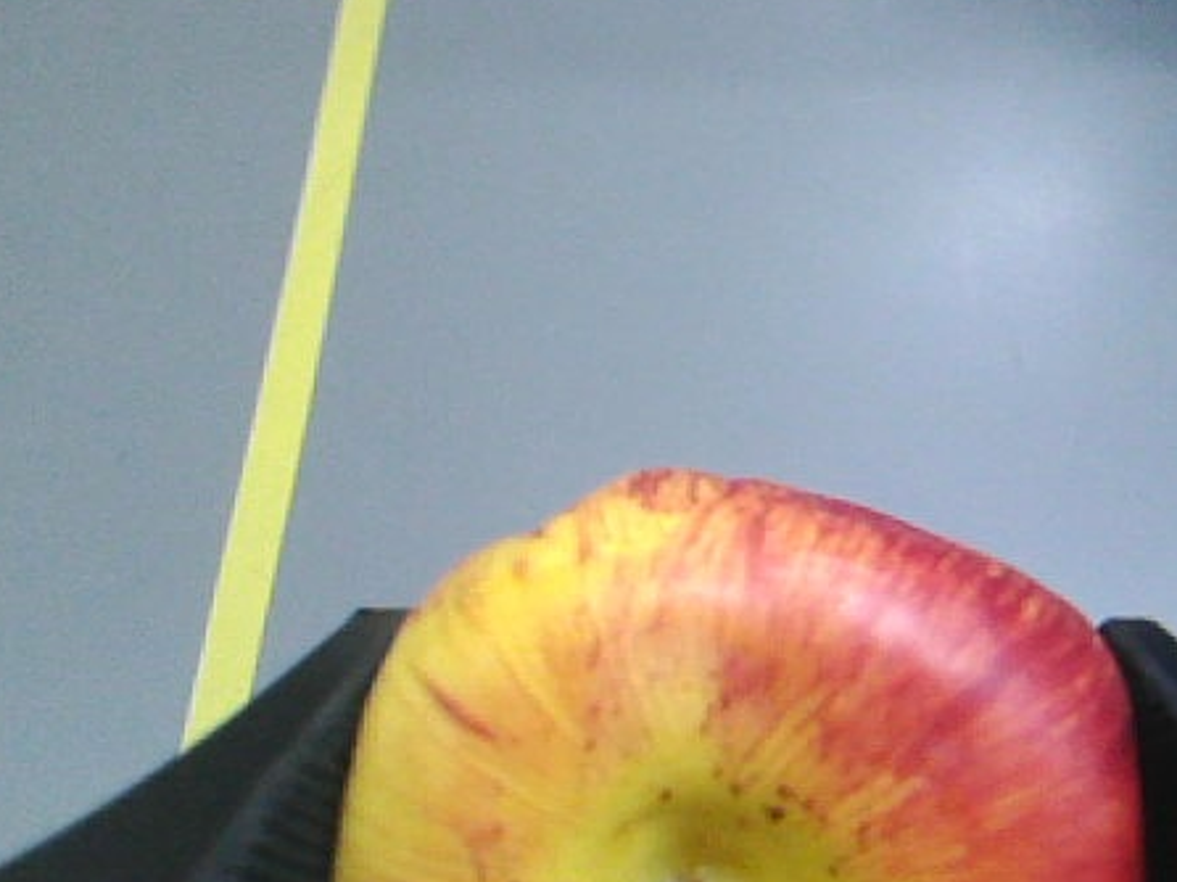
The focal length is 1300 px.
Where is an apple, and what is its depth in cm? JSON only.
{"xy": [740, 769], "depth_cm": 9.3}
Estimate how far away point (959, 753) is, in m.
0.094
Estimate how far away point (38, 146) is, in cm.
158.4
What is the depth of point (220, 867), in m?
0.080
